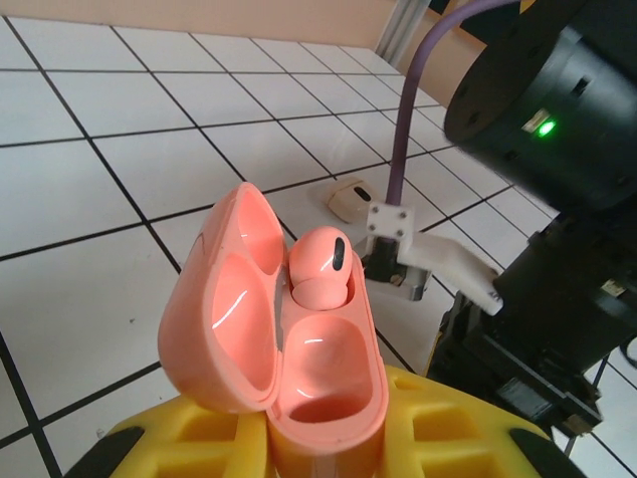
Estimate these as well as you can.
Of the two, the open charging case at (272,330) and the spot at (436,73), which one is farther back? It would be the spot at (436,73).
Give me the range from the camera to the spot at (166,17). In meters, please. I'd estimate 0.492 m.
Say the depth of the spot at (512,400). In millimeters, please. 165 mm from the camera.
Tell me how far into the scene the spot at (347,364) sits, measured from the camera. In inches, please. The spot at (347,364) sits about 3.0 in away.
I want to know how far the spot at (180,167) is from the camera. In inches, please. It's roughly 13.1 in from the lens.
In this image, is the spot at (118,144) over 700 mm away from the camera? nope
